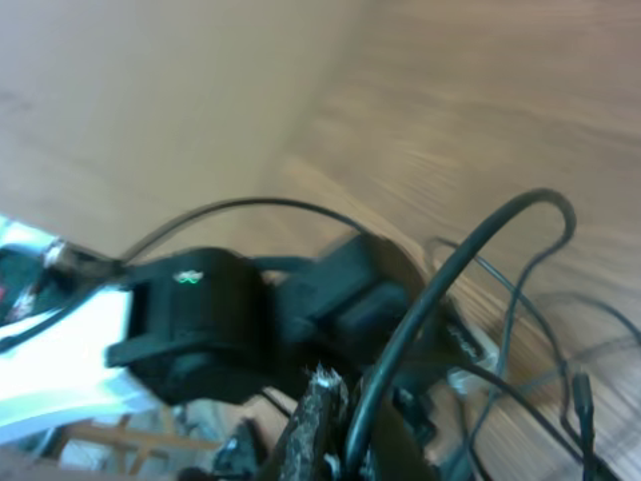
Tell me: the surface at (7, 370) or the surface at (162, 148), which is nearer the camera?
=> surface at (7, 370)
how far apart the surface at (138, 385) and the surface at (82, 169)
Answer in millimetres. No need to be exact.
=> 705
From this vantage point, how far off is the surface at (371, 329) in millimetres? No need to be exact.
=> 251
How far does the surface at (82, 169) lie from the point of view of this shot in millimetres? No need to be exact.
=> 827
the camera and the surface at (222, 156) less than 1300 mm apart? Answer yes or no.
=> Yes
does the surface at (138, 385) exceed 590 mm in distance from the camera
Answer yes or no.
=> No
